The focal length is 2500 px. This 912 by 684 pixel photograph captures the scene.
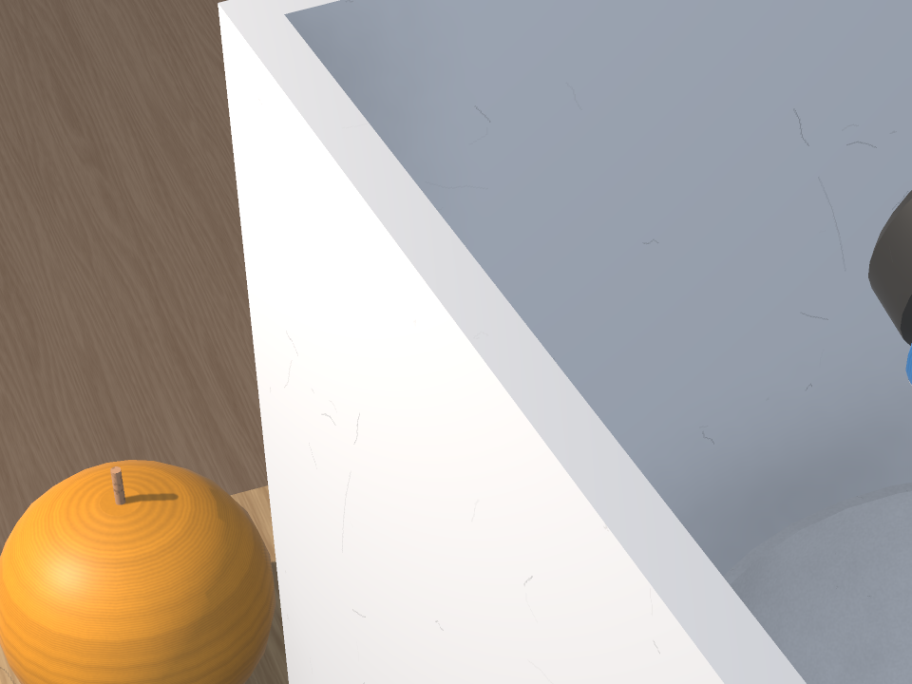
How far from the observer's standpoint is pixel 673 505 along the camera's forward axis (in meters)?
0.604

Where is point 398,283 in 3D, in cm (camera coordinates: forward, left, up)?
(42.4, 1.0, 1.0)

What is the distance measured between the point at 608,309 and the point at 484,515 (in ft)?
0.493

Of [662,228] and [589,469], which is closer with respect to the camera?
[589,469]

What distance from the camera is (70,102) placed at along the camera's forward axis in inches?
92.07

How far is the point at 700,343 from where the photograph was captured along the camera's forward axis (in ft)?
1.892

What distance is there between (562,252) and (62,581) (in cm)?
14.8

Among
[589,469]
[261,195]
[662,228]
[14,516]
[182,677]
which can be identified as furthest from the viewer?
[14,516]

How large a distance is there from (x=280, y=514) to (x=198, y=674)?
0.208 feet

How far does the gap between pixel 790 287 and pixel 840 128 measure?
1.66 inches

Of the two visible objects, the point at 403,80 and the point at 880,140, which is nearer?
the point at 403,80

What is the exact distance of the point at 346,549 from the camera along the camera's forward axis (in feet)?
1.671

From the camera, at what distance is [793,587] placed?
0.598 meters

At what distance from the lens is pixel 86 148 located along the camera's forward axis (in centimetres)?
227.6

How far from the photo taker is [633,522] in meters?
0.362

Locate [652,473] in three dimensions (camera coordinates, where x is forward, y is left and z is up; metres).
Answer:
(0.595, -0.047, -0.031)

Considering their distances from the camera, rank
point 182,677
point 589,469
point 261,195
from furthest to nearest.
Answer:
point 182,677 > point 261,195 > point 589,469

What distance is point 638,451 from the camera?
0.589 meters

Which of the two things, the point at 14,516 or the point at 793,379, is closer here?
the point at 793,379

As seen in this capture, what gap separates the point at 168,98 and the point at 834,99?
183.1cm

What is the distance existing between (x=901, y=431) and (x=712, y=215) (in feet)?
0.333

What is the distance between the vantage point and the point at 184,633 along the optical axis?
593 mm

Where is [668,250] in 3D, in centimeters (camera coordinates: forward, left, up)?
(55.6, -4.7, 2.0)
